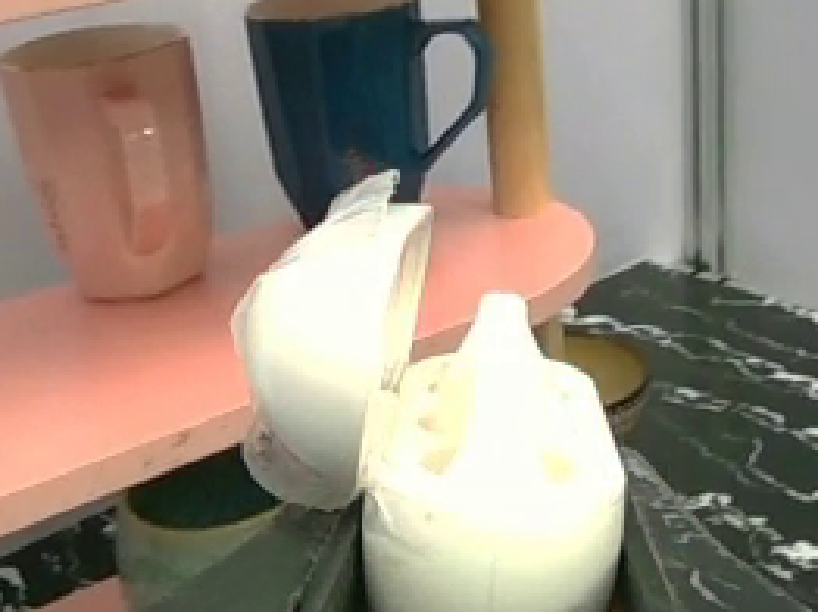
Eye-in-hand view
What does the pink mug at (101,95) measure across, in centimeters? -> Around 7.5 centimeters, I'd say.
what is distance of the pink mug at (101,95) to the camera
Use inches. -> It's 19.5 inches away.
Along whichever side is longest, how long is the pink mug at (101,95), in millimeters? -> Looks like 116 millimeters.
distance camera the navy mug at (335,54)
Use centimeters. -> I'd estimate 55.1 centimeters.
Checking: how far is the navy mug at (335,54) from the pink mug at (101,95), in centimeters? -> I'd say 10.8 centimeters.
